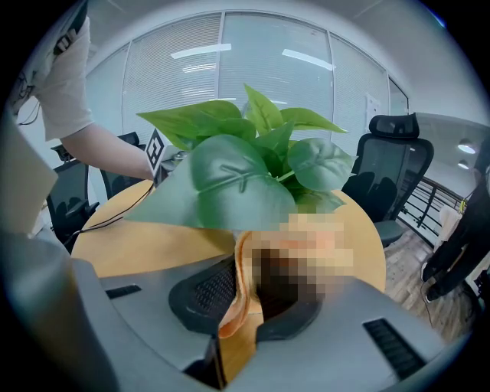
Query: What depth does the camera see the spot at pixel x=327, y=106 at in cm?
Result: 81.0
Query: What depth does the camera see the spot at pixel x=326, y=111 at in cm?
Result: 83.4
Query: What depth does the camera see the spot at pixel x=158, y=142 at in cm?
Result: 14.2
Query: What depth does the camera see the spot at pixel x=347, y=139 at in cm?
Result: 95.2
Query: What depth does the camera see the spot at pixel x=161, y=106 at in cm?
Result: 75.6
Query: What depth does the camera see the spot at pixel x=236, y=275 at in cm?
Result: 9.2
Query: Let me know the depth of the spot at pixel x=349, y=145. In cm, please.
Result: 97.8
